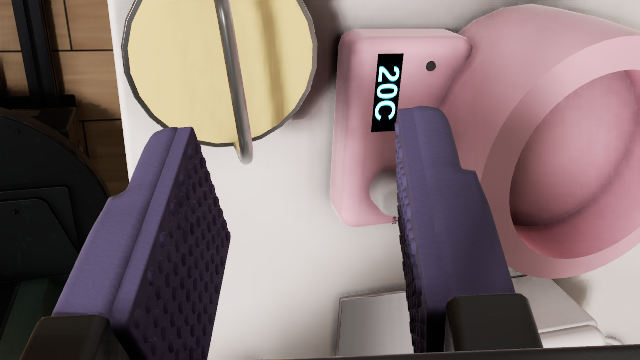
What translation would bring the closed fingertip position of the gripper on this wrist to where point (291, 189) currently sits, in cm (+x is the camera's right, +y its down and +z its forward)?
(-1.5, 0.6, 22.7)

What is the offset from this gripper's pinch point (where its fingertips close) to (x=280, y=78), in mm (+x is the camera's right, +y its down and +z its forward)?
(-16, -50, 134)

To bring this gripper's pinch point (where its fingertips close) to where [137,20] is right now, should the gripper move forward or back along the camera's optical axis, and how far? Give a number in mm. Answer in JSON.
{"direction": "forward", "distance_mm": 105}

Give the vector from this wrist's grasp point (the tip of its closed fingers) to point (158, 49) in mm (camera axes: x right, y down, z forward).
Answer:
(-70, -59, 113)

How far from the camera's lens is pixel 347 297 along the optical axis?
40.7 cm

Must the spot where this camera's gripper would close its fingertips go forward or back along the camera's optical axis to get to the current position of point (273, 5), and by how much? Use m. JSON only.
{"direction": "forward", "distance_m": 0.118}

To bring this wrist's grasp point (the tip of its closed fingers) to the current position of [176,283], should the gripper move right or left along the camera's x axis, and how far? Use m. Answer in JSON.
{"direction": "left", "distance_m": 0.024}

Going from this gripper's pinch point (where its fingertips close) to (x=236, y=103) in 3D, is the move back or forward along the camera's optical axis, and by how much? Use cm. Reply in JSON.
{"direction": "forward", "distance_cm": 9.0}

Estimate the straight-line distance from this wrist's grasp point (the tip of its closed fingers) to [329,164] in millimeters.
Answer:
227

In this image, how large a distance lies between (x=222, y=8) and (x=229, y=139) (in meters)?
0.081

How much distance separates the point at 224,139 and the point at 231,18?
0.253ft

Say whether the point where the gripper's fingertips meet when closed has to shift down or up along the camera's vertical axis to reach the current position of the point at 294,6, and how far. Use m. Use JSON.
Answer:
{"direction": "up", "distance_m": 0.081}

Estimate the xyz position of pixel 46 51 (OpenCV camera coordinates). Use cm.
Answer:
(-49.4, -23.2, 97.3)

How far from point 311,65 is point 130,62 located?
0.278ft

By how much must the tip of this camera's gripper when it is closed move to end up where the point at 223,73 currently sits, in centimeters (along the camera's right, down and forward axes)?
(-4.2, -5.1, 12.5)

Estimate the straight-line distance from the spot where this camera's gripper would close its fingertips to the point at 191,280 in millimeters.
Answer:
37

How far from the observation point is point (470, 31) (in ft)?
1.065

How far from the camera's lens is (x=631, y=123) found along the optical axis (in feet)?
1.092

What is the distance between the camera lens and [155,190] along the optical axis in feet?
0.345

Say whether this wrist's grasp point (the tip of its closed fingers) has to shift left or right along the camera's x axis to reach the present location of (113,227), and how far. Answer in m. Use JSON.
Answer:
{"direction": "left", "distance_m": 0.034}
